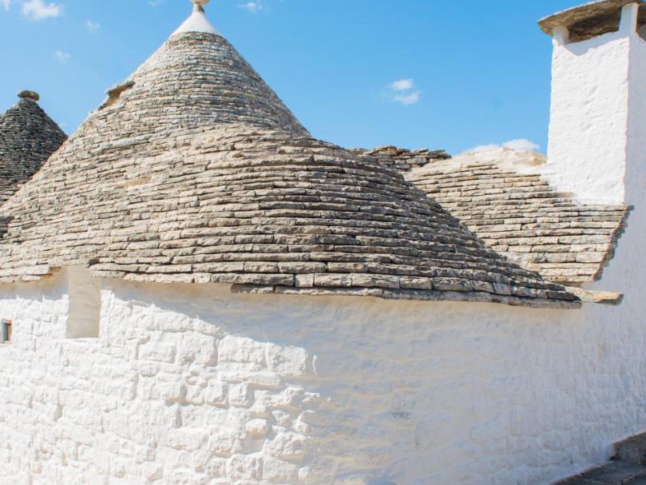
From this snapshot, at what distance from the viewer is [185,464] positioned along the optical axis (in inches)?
206

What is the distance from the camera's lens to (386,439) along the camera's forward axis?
5347mm

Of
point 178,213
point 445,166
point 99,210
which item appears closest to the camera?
point 178,213

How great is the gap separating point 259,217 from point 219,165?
1327mm

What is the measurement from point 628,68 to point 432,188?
3031 millimetres

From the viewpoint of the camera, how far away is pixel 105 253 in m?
6.12

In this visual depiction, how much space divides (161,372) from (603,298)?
4847mm

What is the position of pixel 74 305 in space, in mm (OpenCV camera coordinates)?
(-2461, 624, 6398)

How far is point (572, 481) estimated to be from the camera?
24.0ft

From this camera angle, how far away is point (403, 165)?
11624 millimetres

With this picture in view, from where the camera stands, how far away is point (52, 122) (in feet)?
46.5

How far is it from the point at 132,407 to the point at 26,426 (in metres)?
1.92

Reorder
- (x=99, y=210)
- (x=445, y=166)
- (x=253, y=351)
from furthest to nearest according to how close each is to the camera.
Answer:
(x=445, y=166)
(x=99, y=210)
(x=253, y=351)

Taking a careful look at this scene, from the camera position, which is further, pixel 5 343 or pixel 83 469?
pixel 5 343

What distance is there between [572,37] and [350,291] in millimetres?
7342

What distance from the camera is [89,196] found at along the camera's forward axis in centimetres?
812

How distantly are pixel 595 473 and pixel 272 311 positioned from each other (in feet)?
15.4

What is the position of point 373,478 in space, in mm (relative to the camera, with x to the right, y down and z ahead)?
(393, 1868, 5267)

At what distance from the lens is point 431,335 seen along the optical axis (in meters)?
5.69

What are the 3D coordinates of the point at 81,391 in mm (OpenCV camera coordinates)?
(-2259, 1391, 6032)

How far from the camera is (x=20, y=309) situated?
23.0 ft

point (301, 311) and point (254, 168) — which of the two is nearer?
point (301, 311)
